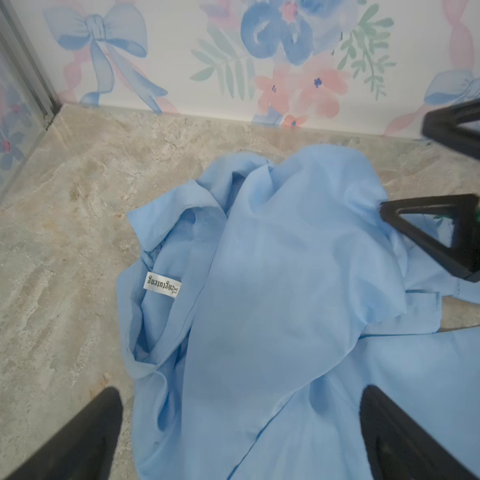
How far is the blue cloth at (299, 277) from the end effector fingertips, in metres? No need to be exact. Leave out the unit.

0.14

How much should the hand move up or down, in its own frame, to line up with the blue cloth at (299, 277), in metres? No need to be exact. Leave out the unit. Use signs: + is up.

-0.03

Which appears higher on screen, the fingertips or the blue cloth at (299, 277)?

the blue cloth at (299, 277)

